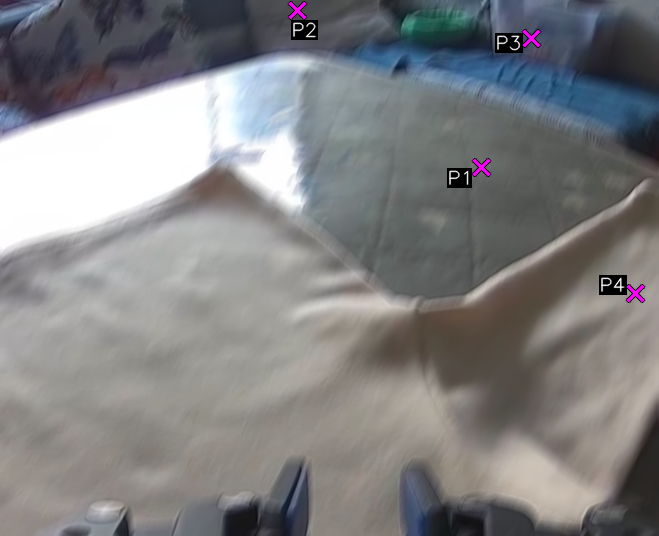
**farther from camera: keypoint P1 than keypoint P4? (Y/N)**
Y

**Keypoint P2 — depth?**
around 2205 mm

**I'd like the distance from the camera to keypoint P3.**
around 1937 mm

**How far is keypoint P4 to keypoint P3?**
around 1944 mm

